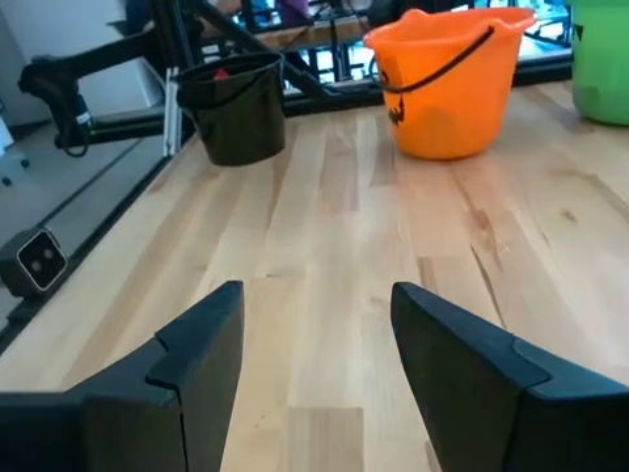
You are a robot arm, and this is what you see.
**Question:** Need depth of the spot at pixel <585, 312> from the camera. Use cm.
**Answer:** 27.4

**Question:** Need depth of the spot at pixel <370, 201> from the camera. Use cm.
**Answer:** 43.3

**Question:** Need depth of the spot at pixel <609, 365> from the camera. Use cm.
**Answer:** 24.0

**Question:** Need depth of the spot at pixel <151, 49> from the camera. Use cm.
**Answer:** 77.7

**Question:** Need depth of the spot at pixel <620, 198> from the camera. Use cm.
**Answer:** 37.3

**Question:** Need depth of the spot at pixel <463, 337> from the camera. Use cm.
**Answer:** 7.6

